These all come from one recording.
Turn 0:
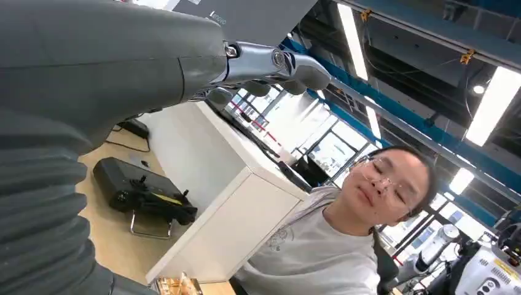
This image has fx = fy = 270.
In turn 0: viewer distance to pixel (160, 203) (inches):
19
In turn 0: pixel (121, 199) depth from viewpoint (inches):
18
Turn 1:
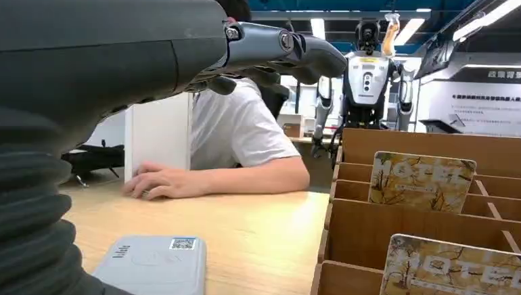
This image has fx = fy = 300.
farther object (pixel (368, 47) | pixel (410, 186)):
pixel (368, 47)
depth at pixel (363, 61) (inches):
49
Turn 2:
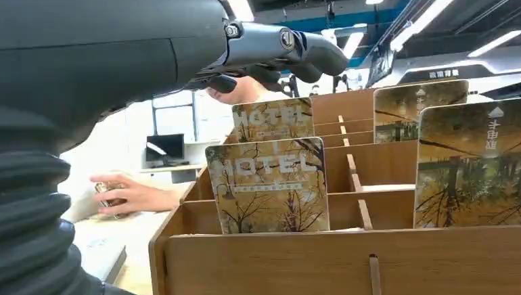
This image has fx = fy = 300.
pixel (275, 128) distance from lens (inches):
7
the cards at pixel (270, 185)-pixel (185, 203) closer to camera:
cards at pixel (270, 185)
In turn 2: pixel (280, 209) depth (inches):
5
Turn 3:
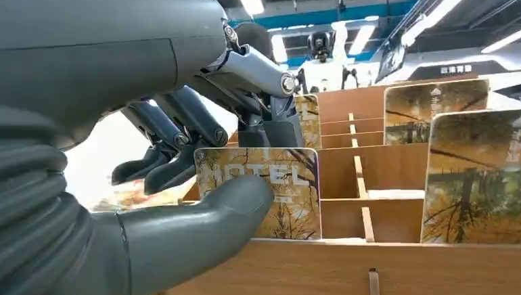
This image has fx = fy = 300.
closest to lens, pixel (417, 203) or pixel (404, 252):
pixel (404, 252)
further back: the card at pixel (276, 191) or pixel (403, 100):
pixel (403, 100)
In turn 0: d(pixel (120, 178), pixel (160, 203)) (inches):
3
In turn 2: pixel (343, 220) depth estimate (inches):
5
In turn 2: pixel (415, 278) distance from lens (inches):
4
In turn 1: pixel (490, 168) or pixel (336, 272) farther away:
pixel (490, 168)
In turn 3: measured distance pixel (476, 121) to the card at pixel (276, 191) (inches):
3
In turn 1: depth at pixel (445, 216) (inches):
6
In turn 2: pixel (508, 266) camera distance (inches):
4
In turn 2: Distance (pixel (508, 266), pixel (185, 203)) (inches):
5
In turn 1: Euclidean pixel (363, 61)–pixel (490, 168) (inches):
46
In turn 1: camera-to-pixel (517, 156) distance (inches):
8
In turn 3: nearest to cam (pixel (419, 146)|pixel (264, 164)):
pixel (264, 164)
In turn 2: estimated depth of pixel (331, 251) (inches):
4
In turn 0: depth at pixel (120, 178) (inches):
19
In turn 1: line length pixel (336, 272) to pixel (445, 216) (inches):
3
